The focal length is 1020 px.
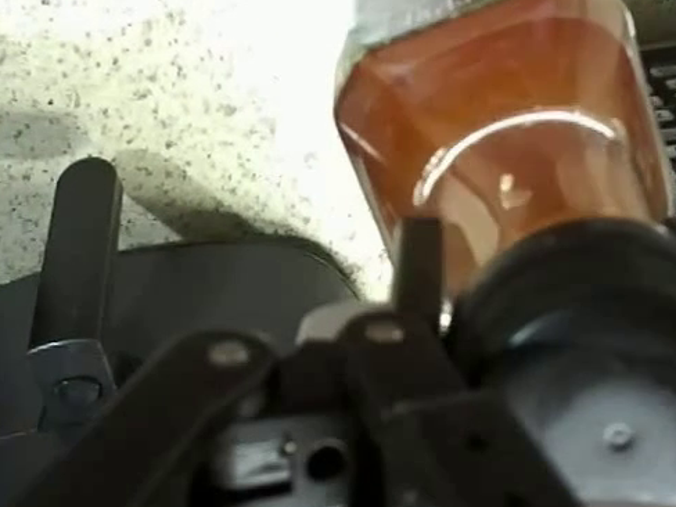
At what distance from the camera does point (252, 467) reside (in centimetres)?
11.7

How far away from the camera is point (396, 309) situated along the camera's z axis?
13.6 cm

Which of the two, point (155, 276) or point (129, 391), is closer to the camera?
point (129, 391)

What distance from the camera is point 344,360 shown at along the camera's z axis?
0.124m

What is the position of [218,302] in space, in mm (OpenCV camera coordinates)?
(-64, 26, 550)

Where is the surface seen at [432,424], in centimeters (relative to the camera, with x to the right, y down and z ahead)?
(0.9, 1.7, 10.2)

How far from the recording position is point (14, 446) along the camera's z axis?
47.9 cm

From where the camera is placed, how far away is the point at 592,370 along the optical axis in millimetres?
130

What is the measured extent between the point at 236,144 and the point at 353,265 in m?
0.109

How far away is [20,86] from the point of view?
0.552m

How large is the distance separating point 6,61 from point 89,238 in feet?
0.389

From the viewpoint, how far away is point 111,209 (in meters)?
0.518

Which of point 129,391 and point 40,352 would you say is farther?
point 40,352

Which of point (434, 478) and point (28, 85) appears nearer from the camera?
point (434, 478)

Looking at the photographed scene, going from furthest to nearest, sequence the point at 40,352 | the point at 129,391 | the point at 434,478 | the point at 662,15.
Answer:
the point at 662,15 → the point at 40,352 → the point at 129,391 → the point at 434,478

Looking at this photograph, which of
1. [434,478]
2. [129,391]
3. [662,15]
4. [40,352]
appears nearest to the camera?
[434,478]

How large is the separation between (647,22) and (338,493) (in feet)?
1.600

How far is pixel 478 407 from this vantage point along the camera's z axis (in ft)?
0.342

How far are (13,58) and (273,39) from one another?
0.139 meters

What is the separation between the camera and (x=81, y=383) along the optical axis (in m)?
0.465

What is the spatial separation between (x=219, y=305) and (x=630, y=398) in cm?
42.8

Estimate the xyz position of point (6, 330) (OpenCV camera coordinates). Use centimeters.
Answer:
(-17.8, 4.1, 55.8)
